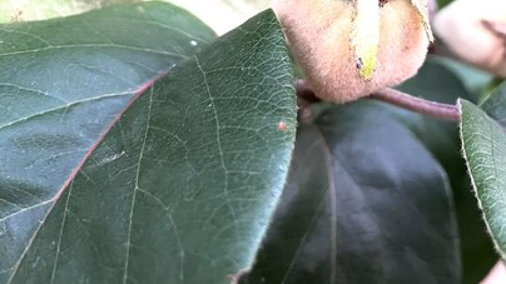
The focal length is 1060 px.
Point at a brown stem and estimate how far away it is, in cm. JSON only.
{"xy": [396, 101], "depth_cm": 17.1}
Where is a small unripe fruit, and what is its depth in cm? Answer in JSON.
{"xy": [352, 9], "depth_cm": 15.0}
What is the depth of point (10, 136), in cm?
14.0
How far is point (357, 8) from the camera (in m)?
0.148
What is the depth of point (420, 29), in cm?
15.4
